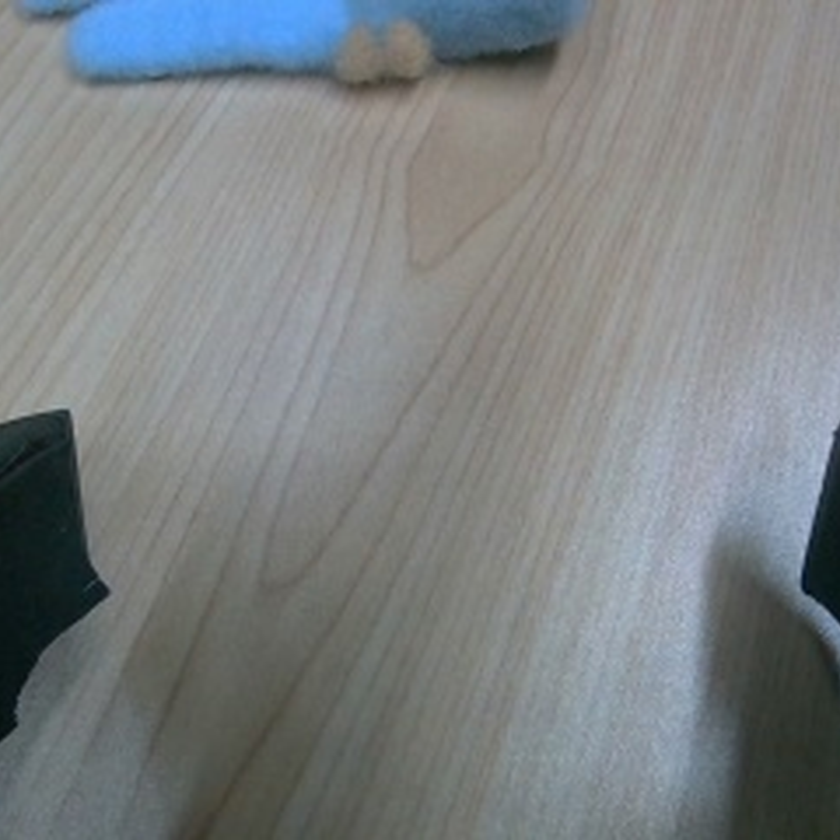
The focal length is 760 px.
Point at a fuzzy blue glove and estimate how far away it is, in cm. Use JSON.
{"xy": [141, 40], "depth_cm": 15.4}
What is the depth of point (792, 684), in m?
0.095
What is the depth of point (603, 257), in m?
0.127
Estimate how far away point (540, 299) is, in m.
0.125
